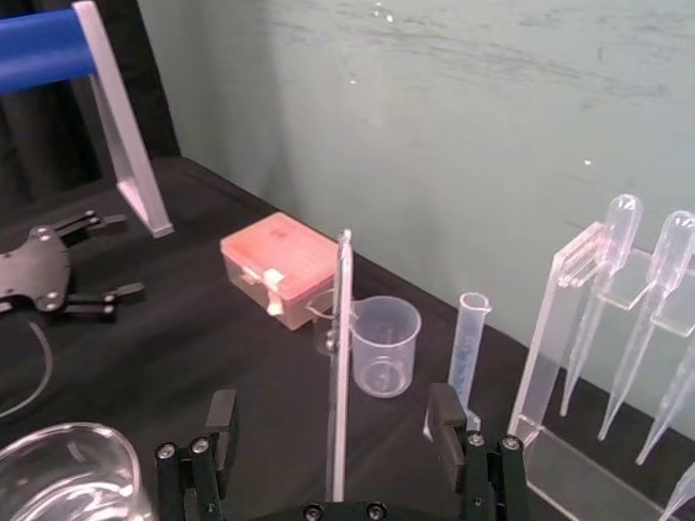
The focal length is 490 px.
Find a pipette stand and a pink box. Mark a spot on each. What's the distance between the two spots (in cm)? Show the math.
Pipette stand: pixel (564, 477), depth ≈ 32.9 cm
Pink box: pixel (280, 261), depth ≈ 47.9 cm
Offset in the image plane ≈ 24.6 cm
Depth offset = 47.9 − 32.9 = 15.0 cm
Total distance = √(offset in the image plane² + depth offset²) = √(24.6² + 15.0²) = 28.8 cm
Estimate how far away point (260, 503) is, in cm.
33.8
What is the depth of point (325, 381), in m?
0.420
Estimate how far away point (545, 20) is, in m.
0.548
